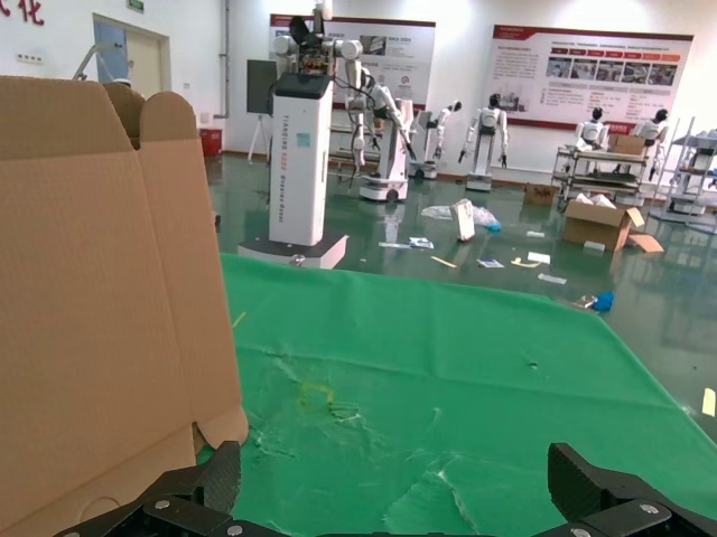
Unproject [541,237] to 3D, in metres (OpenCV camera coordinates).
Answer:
(1.737, -0.322, 4.207)

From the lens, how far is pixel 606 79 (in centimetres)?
571.3

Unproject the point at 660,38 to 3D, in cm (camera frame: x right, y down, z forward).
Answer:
(376.7, -293.1, 545.8)

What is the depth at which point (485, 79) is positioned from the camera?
6047mm

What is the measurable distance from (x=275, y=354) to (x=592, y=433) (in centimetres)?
36.2

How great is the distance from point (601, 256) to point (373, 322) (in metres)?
3.769

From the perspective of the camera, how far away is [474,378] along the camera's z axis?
52.6 centimetres

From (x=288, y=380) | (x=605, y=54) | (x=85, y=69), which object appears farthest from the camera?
(x=605, y=54)

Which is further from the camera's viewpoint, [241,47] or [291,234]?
[241,47]

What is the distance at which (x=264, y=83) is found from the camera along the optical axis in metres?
6.133

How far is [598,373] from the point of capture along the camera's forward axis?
1.835 feet

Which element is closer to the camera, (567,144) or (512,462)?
(512,462)

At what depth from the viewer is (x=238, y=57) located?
6.123 m

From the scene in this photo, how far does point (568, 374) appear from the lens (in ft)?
1.815

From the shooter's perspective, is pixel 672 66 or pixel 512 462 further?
pixel 672 66

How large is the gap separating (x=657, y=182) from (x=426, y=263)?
13.327 ft

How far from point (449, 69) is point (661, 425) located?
253.78 inches

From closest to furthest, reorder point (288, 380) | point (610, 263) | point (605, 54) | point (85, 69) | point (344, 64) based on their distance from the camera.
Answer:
point (288, 380)
point (344, 64)
point (610, 263)
point (85, 69)
point (605, 54)

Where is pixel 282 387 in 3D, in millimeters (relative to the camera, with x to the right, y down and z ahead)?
(-85, 127, 477)

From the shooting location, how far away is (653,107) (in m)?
5.665

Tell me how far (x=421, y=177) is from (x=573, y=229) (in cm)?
267.0

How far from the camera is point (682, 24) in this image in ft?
17.630

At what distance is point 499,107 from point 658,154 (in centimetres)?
207.4
